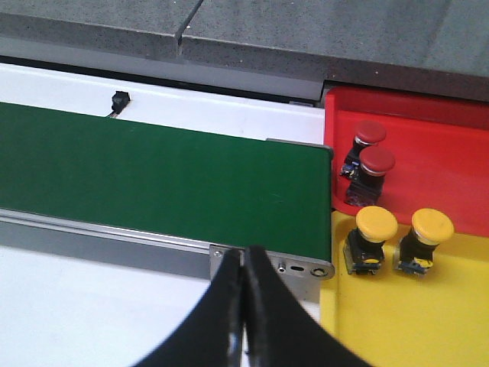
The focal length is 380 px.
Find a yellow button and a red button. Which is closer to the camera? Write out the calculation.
Yellow button: at (376, 222), depth: about 35.3 cm
Red button: at (369, 131), depth: about 44.4 cm
Depths: 35.3 < 44.4
Answer: yellow button
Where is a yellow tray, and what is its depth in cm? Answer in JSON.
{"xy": [398, 319], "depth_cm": 36.7}
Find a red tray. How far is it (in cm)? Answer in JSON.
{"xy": [437, 139], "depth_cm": 55.5}
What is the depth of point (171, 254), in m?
0.395
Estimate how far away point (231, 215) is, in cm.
36.4
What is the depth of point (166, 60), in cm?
59.7
